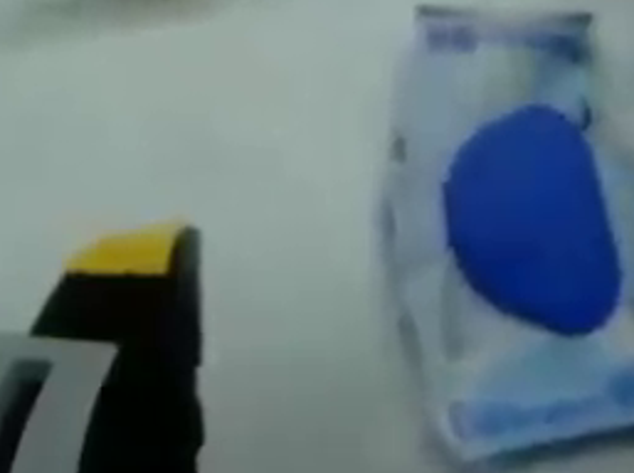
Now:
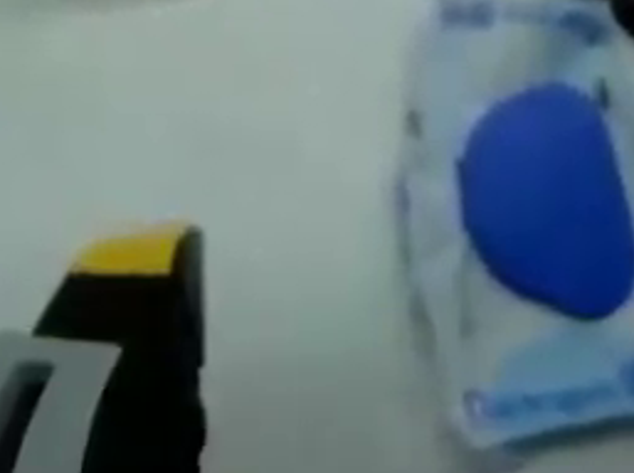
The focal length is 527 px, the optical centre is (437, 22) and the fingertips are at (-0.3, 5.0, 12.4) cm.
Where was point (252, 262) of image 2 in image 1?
[244, 276]
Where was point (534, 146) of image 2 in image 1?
[518, 167]
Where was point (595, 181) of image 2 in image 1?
[579, 200]
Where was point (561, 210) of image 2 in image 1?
[545, 229]
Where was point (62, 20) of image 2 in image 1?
[53, 45]
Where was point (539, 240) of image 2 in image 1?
[523, 258]
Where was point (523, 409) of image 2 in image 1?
[511, 423]
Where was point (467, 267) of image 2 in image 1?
[453, 285]
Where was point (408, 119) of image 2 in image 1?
[394, 144]
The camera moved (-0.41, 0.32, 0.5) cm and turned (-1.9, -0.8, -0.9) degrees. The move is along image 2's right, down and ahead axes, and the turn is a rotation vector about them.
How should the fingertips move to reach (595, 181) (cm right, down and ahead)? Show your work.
In image 1: (579, 200)
Lens distortion: too large to triangulate
Depth ≈ 21.5 cm
Right of the camera ≈ 6.9 cm
Down from the camera ≈ 6.9 cm
From the fingertips = (right, down, depth) - fingertips = (6.9, 6.9, 21.5) - (-0.3, 5.0, 12.4) = (7.2, 1.9, 9.1) cm
Between the fingers? no
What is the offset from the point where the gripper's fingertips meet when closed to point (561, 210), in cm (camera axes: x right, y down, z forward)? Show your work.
In image 1: (545, 229)
Lens distortion: noticeable, but triangulation still works here
Without the rotation = (545, 229) rotated by (1.9, 0.8, 0.9) degrees = (548, 211)
Parallax in x = 548 - 561 = -13 px
Pixels from centre = 548 - 437 = 111 px
Depth = (focal length · move right - pixels from centre · move ahead) / parallax = (527 · (-0.41) - 111 · 0.5) / (-13) = (-216.07 - 55.5) / (-13) = -271.57 / (-13) = 20.9 cm
Right of the camera ≈ 5.3 cm
Down from the camera ≈ 8.0 cm
From the fingertips = (right, down, depth) - fingertips = (5.3, 8.0, 20.9) - (-0.3, 5.0, 12.4) = (5.6, 3.0, 8.5) cm
Between the fingers? no
